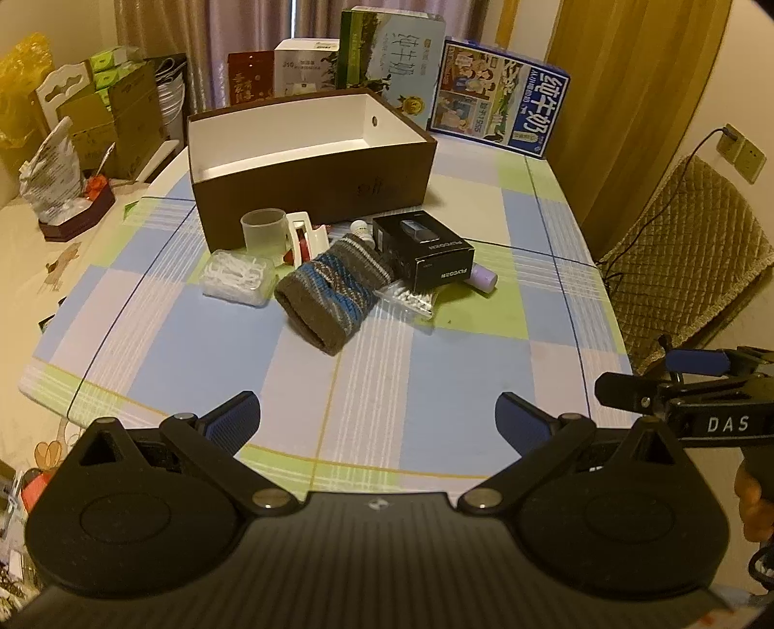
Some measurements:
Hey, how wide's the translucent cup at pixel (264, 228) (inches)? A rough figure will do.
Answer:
2 in
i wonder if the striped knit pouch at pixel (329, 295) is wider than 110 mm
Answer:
no
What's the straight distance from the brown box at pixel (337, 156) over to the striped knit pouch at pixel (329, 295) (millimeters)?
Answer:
183 mm
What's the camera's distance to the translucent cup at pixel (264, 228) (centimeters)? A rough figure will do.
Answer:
40 cm
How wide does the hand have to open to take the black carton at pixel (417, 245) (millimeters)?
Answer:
103 mm
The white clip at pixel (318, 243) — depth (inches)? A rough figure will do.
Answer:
17 in
